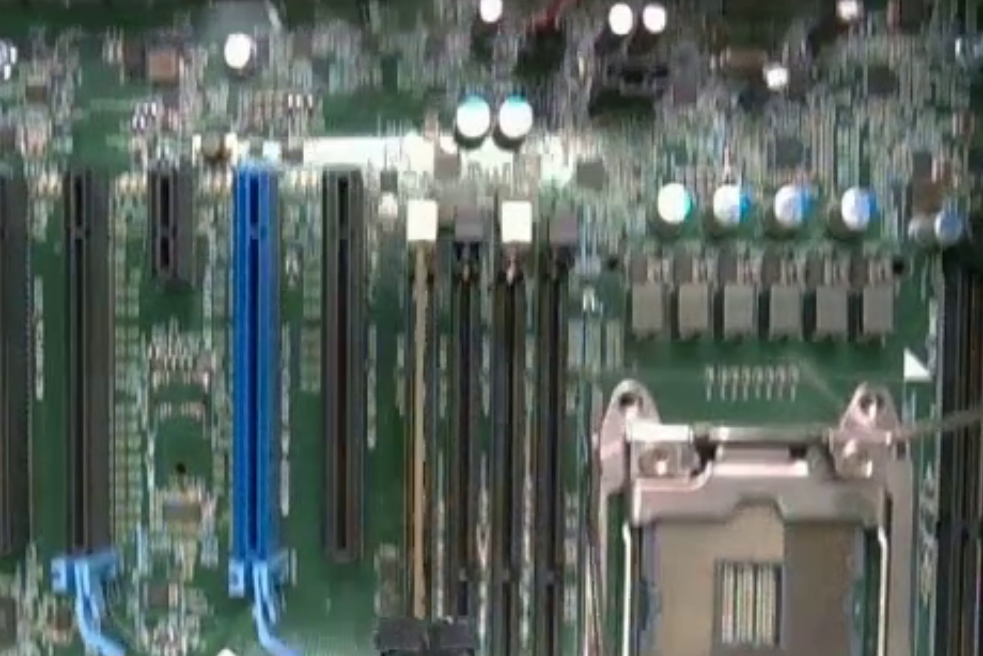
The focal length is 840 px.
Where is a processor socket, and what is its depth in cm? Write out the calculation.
Location: (757, 545)
Opposite edges: (616, 569), (911, 574)
Apparent span = sqrt((911 - 616)^2 + (574 - 569)^2) = 295 px
Real span ≈ 6.9 cm
Distance from the camera = focal length * real span / apparent span = 840 * 6.9 / 295 = 19.6 cm
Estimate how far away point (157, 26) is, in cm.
20.1
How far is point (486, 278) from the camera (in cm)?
19.5
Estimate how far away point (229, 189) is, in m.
0.201
